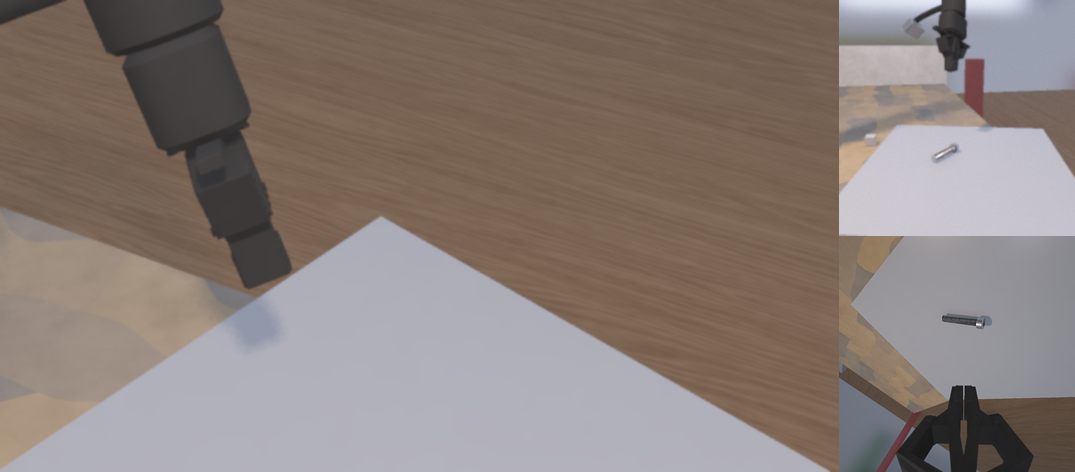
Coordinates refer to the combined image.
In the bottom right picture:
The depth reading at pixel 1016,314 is 26 centimeters.
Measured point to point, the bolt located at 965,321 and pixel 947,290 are 5 centimeters apart.
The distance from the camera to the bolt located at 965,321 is 29 centimeters.
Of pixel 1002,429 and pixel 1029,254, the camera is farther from pixel 1029,254.
